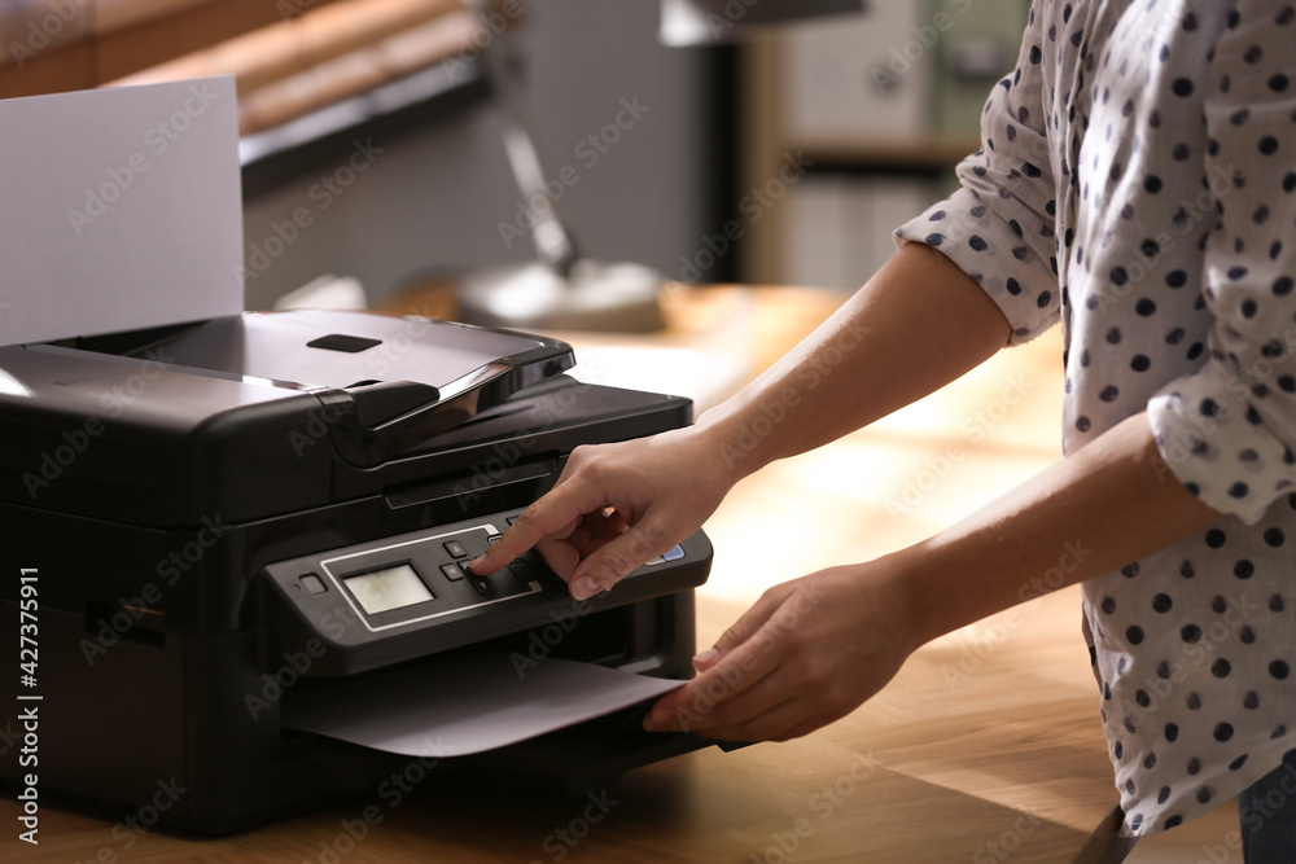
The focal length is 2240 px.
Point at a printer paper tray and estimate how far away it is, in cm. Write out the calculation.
Pixel: (591, 751)
Edge pixels: (446, 767), (744, 744)
Size in pixels = sqrt((744 - 446)^2 + (767 - 744)^2) = 299 px
Real size: about 14.9 cm
Distance = focal length * real size / size in pixels = 2240 * 14.9 / 299 = 111.6 cm
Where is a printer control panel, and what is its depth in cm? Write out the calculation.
Pixel: (439, 593)
Edge pixels: (268, 613), (708, 566)
Size in pixels = sqrt((708 - 268)^2 + (613 - 566)^2) = 443 px
Real size: about 21.3 cm
Distance = focal length * real size / size in pixels = 2240 * 21.3 / 443 = 107.7 cm
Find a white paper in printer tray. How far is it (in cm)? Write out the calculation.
Pixel: (465, 702)
Edge pixels: (283, 718), (679, 683)
Size in pixels = sqrt((679 - 283)^2 + (718 - 683)^2) = 398 px
Real size: about 19.7 cm
Distance = focal length * real size / size in pixels = 2240 * 19.7 / 398 = 110.9 cm
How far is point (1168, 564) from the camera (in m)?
1.037
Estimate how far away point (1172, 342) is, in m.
1.029
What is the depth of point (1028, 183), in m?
1.187
